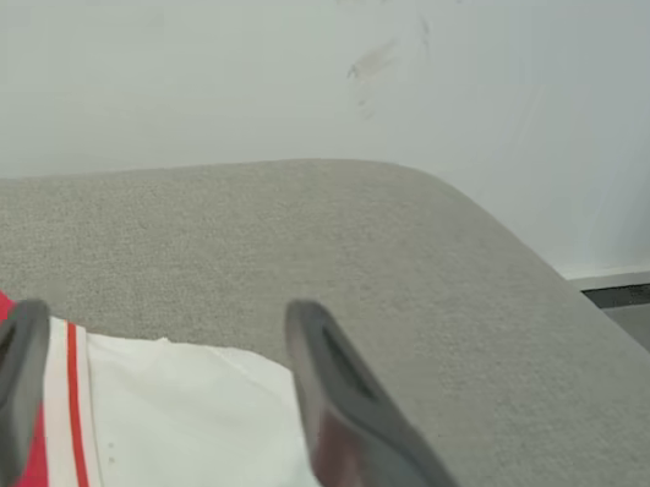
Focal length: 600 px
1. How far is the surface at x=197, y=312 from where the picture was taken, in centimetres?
28.6 cm
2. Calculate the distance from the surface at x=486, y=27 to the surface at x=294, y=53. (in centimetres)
19.7 cm
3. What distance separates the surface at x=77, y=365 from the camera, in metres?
0.216 m
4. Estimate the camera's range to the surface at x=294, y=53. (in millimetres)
585 mm
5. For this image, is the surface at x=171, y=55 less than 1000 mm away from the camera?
yes
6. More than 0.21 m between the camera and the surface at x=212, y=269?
yes
